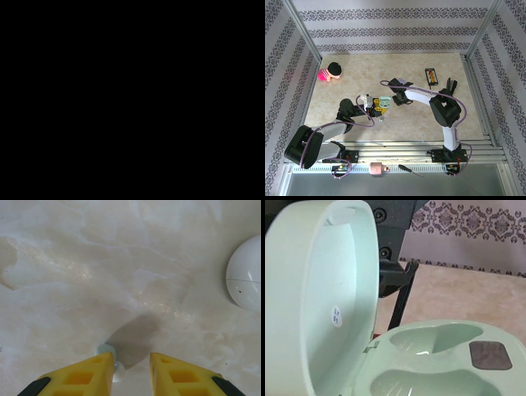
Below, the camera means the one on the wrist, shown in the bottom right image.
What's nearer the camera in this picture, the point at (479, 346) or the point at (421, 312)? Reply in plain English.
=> The point at (479, 346), I think.
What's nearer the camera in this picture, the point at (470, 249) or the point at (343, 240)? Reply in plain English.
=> The point at (343, 240), I think.
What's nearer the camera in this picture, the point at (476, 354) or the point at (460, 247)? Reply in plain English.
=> The point at (476, 354), I think.
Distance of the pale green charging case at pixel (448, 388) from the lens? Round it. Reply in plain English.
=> The depth is 7 cm.
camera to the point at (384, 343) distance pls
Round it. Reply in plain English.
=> About 9 cm from the camera.
